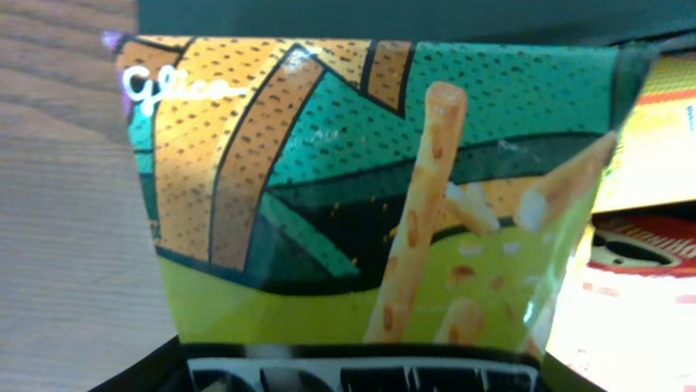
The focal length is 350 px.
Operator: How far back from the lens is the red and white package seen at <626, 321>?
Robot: The depth is 12.0 cm.
